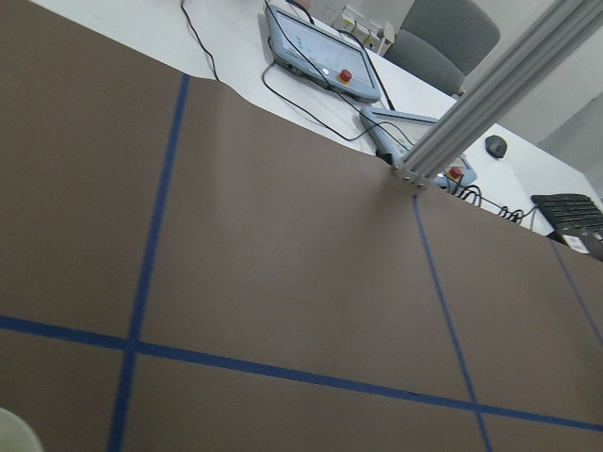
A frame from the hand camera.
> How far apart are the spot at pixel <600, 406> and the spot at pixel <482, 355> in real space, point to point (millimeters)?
246 mm
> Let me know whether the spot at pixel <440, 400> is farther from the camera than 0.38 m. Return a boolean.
true
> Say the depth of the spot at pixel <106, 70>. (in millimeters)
534 mm
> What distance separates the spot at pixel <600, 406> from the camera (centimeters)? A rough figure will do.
67 cm
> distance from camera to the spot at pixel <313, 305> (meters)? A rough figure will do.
0.49 m
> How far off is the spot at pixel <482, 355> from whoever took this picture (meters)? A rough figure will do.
0.59 m
